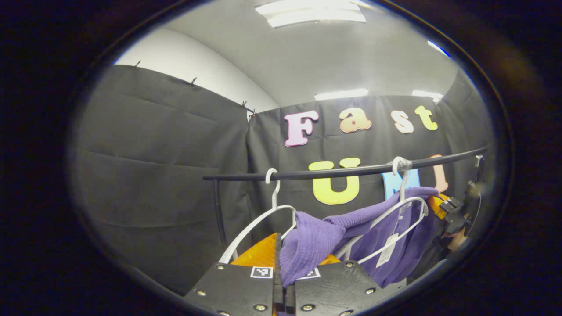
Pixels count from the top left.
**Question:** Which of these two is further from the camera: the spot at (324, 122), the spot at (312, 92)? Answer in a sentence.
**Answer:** The spot at (312, 92) is the more distant one.

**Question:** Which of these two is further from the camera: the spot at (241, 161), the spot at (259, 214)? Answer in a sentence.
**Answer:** The spot at (241, 161) is the more distant one.

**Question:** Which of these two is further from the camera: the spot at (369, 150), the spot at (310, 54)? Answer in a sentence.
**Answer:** The spot at (310, 54) is the more distant one.

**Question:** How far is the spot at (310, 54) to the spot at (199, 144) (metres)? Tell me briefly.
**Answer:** Close to 2.170 m.

